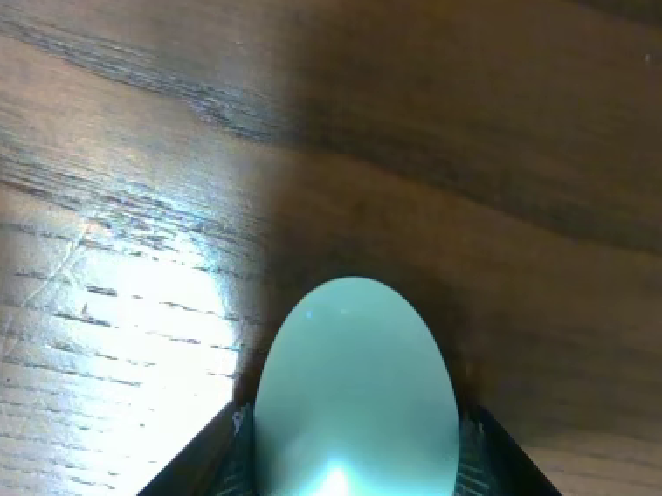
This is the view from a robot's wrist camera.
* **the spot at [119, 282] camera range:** 9 cm
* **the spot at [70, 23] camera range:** 7 cm
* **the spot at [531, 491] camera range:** 6 cm
